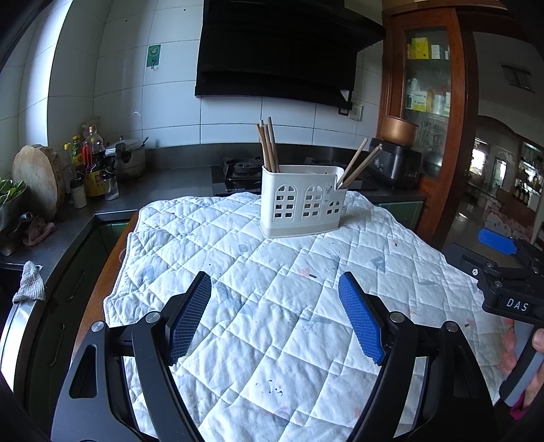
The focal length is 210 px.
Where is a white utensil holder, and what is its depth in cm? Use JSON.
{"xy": [301, 200], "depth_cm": 42.6}
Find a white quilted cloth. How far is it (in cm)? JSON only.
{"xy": [274, 364], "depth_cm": 20.3}
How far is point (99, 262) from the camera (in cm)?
52.7
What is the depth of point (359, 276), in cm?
35.2
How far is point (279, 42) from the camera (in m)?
0.789
